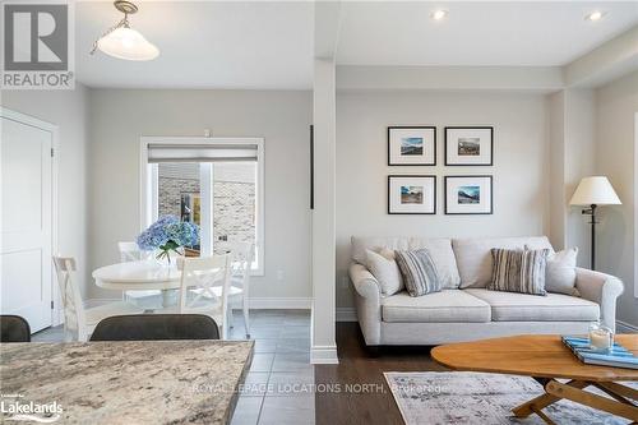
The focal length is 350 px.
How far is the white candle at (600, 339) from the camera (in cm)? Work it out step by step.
Endpoints: (589, 339), (613, 339)
True span ≈ 12.6 cm
Apparent span = 613 − 589 = 24 px
Depth = focal length × true span ÷ apparent span = 350 × 12.6 ÷ 24 = 183.8 cm
